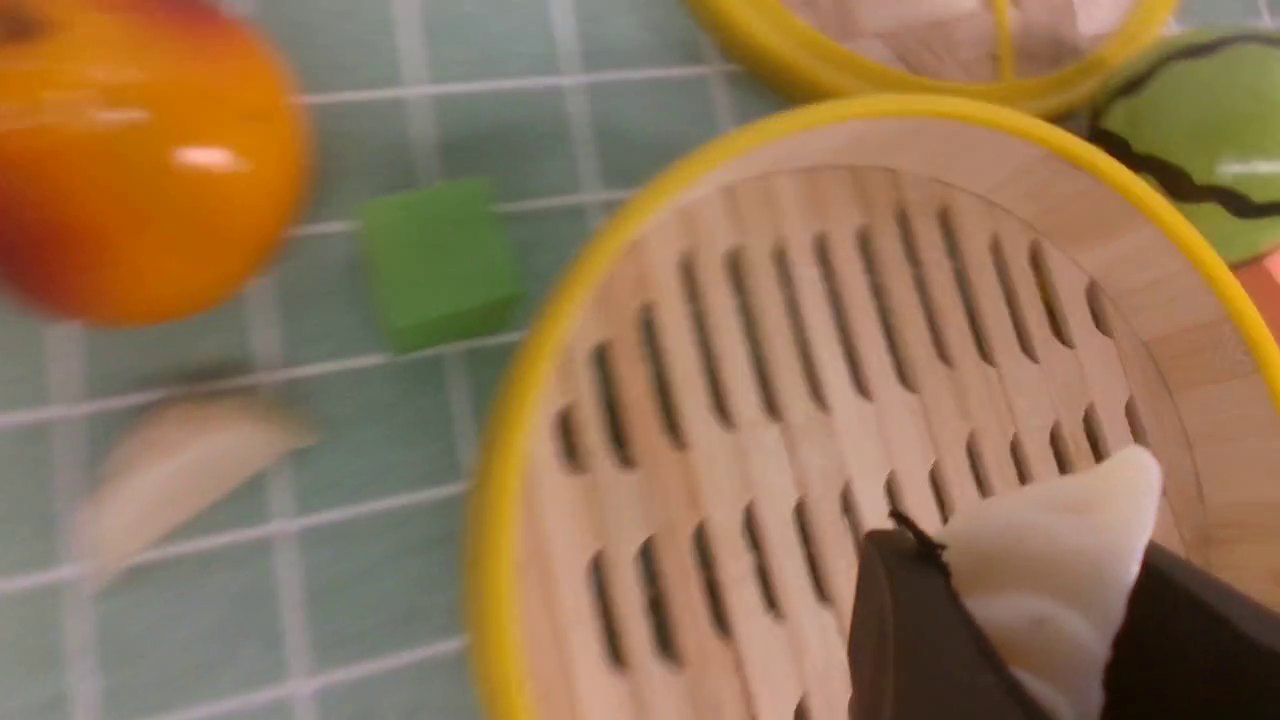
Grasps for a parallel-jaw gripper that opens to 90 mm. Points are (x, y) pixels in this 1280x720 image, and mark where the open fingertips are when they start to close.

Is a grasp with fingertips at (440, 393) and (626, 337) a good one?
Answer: No

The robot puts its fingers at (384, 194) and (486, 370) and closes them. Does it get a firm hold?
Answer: Yes

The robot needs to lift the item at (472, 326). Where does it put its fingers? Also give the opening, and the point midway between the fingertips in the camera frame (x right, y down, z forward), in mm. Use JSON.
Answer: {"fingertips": [[331, 304], [535, 259]], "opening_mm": 58, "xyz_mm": [-60, -26, 257]}

